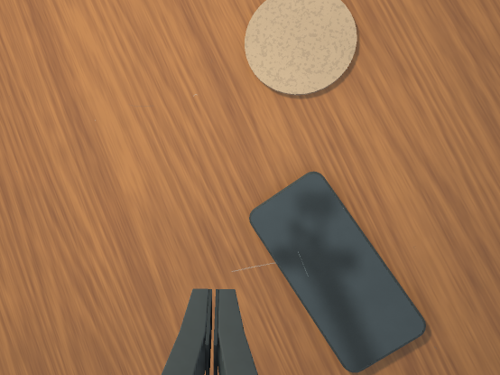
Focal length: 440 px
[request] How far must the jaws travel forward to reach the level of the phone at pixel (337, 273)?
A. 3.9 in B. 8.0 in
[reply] B
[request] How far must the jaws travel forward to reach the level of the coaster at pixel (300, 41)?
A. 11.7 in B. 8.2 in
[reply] A
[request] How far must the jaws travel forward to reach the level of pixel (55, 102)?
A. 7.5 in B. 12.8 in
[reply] B
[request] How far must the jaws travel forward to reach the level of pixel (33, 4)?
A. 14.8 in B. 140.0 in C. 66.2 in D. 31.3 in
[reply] A
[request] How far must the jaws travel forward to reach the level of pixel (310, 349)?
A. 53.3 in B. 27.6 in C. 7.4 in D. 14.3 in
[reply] C
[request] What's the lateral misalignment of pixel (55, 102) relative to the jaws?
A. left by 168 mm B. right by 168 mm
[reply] A
